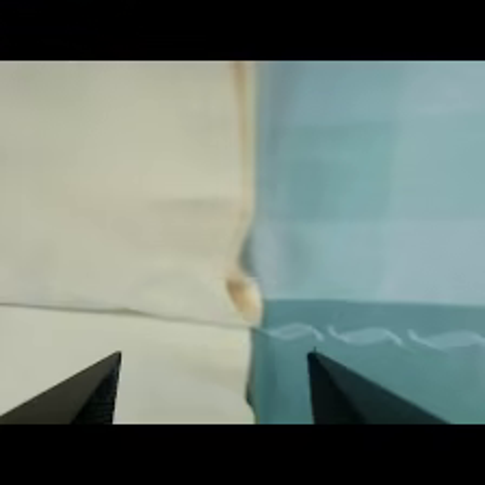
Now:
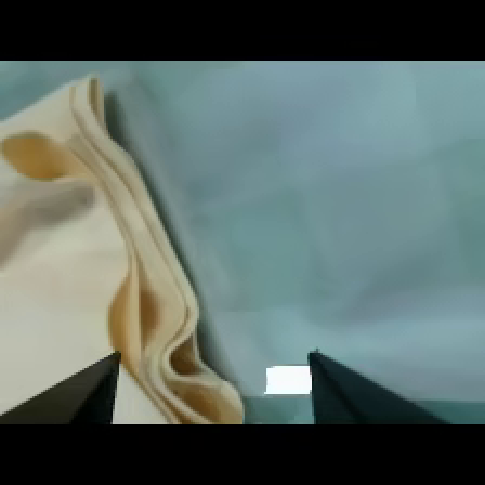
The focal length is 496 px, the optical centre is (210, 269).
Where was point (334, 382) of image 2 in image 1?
on the gripper
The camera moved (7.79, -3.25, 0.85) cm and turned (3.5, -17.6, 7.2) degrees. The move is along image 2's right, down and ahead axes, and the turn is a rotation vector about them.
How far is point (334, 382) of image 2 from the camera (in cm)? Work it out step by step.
Same point in image 1: it moves with the camera, so can't triangulate
Depth by eye ≈ 16.7 cm
